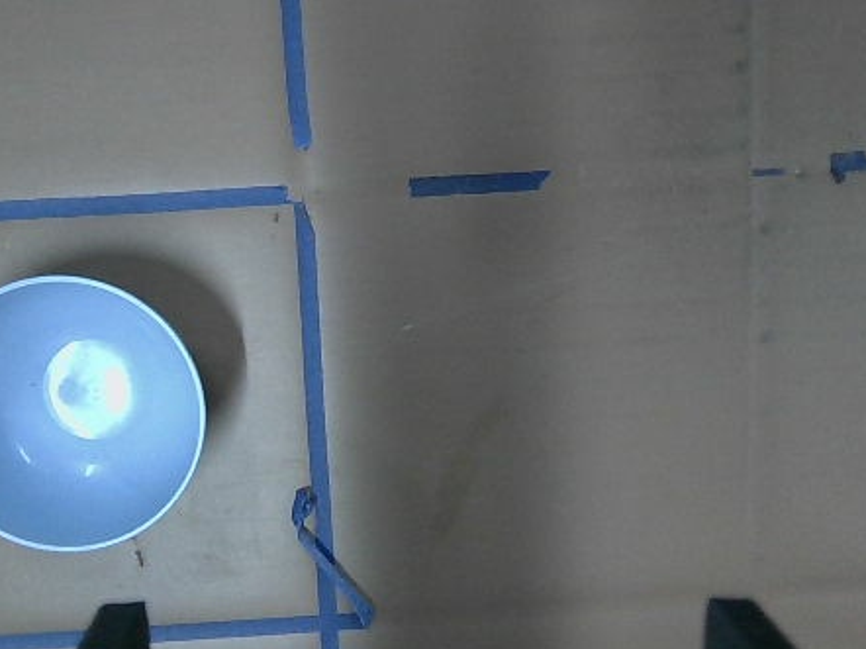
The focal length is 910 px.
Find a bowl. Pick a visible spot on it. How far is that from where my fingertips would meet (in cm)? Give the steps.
Where the fingertips would meet: at (431, 609), depth ~ 16.0 cm
Bowl: at (63, 397), depth ~ 48.3 cm
Ahead = object depth - fingertip depth = 48.3 - 16.0 = 32.3 cm
Right of the fingertips ~ -17.3 cm
Down from the fingertips ~ 0.4 cm
Straight-line distance = sqrt(ahead**2 + right**2 + down**2) = sqrt(32.3**2 + (-17.3)**2 + 0.4**2) = 36.6 cm
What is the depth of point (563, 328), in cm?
48.6
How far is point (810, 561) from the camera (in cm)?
50.7
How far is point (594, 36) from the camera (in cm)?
46.6
